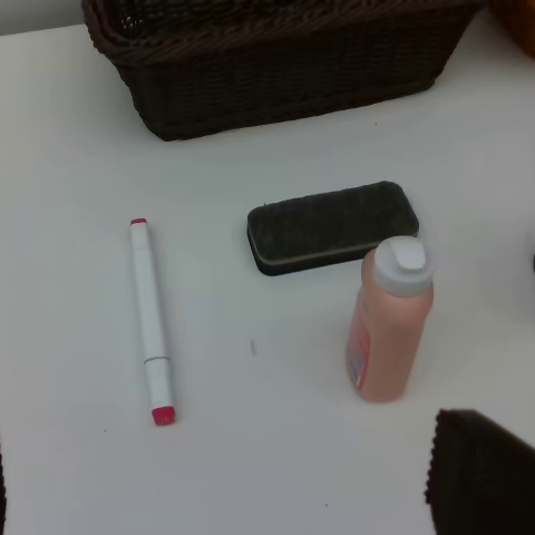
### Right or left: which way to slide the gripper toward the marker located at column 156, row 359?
Left

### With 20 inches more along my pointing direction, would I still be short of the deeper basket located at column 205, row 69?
No

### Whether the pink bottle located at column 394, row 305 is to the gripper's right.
Yes

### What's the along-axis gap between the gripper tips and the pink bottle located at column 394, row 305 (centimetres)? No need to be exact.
19 centimetres

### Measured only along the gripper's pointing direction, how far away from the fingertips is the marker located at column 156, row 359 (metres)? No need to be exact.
0.25 metres

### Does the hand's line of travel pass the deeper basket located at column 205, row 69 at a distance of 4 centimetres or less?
Yes

